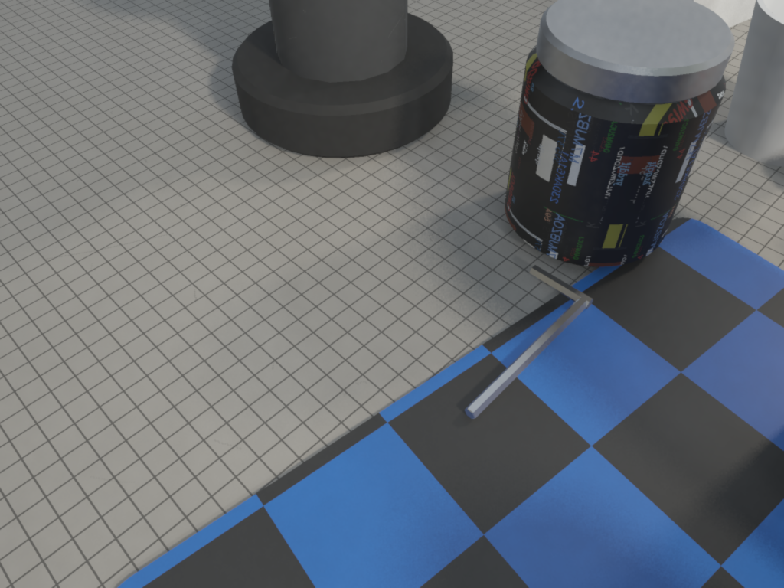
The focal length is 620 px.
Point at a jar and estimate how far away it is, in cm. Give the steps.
Position in the image: (612, 125)
Edge pixels: (518, 109), (701, 146)
Apparent size = sqrt((701 - 518)**2 + (146 - 109)**2) = 187 px
Actual size ~ 7.6 cm
Depth = focal length * actual size / apparent size = 620 * 7.6 / 187 = 25.2 cm
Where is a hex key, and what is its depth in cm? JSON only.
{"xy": [537, 344], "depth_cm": 26.6}
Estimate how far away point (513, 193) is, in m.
0.304
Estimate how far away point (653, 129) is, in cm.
23.9
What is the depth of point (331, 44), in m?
0.342
